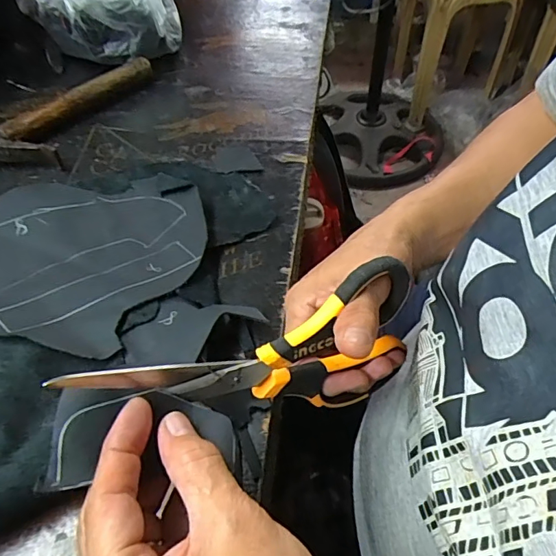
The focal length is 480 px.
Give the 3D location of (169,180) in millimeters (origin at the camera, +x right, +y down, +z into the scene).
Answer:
(-88, -79, 397)

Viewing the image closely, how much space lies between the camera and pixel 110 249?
36.3cm

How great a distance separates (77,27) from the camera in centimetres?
50.9

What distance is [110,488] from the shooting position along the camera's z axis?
182 mm

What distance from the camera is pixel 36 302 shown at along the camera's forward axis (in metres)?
0.324

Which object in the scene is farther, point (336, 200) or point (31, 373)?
point (336, 200)

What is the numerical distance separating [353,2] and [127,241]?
5.692 ft

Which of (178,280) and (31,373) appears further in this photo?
(178,280)

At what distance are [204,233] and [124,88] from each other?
240 millimetres

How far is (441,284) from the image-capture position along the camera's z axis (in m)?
0.259

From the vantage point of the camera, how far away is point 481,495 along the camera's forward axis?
19.9 centimetres

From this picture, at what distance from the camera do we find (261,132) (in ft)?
1.550

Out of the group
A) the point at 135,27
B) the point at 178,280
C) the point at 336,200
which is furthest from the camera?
the point at 336,200

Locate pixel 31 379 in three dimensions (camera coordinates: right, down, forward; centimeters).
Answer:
(-14.3, 5.9, 28.2)

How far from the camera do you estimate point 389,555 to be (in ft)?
0.928

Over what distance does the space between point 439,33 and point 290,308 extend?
1.430 m

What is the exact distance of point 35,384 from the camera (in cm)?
28.2

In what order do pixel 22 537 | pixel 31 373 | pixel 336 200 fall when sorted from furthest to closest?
pixel 336 200 → pixel 31 373 → pixel 22 537

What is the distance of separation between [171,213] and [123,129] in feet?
0.522

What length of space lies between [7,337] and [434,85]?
1656 mm

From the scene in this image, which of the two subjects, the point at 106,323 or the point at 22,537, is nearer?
the point at 22,537

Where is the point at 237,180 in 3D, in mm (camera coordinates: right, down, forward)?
(-35, -86, 429)

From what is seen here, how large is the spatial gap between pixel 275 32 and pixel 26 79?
0.289 metres
